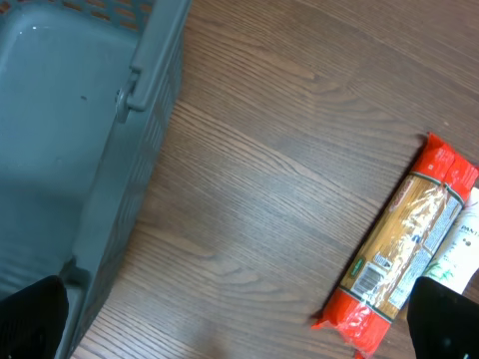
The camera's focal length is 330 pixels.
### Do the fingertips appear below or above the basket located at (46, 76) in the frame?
below

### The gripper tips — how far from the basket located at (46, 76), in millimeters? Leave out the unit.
435

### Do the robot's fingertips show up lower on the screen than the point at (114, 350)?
no

